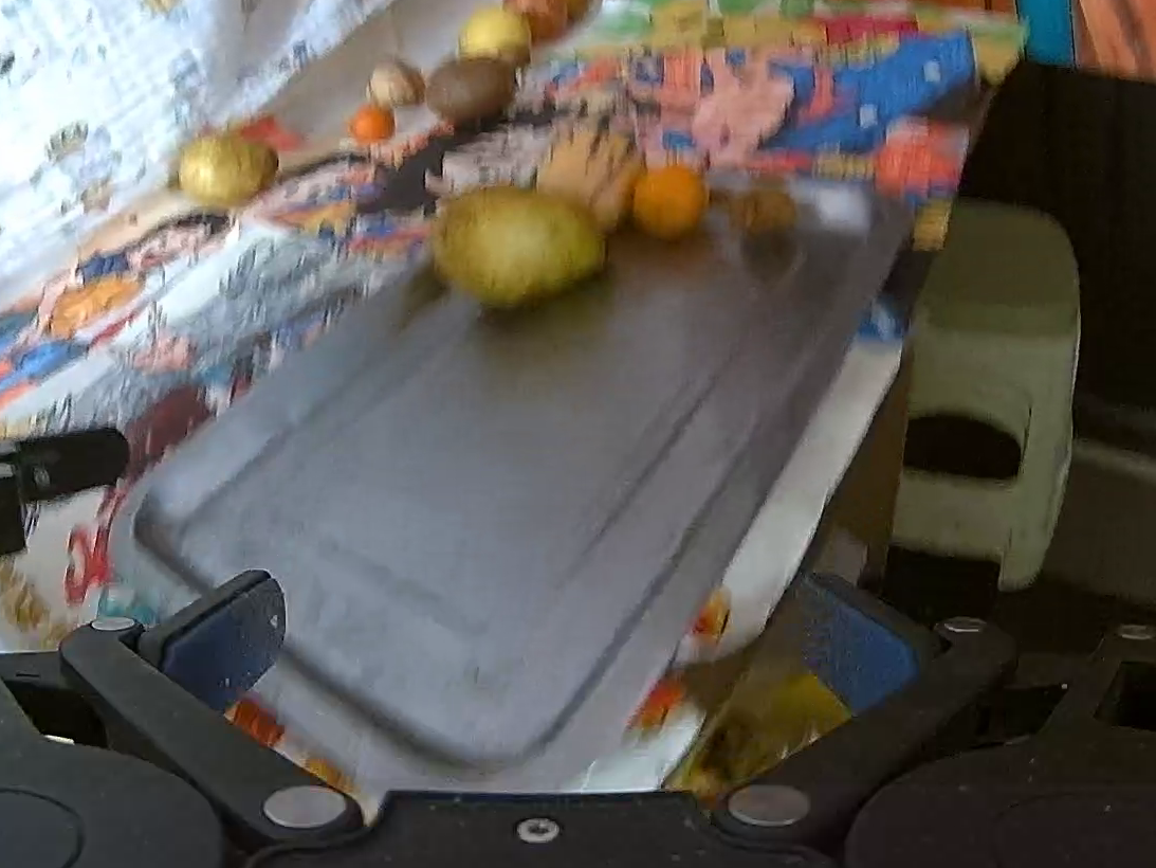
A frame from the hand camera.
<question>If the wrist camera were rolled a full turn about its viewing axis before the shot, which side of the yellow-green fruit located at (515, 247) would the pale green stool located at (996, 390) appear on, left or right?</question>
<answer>right</answer>
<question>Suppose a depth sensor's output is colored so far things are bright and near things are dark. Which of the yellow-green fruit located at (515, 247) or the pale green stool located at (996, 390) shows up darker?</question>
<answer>the yellow-green fruit</answer>
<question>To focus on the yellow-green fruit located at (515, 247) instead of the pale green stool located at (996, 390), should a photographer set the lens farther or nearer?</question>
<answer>nearer</answer>
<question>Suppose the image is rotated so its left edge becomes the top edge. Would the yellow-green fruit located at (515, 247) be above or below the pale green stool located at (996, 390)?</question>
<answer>above</answer>
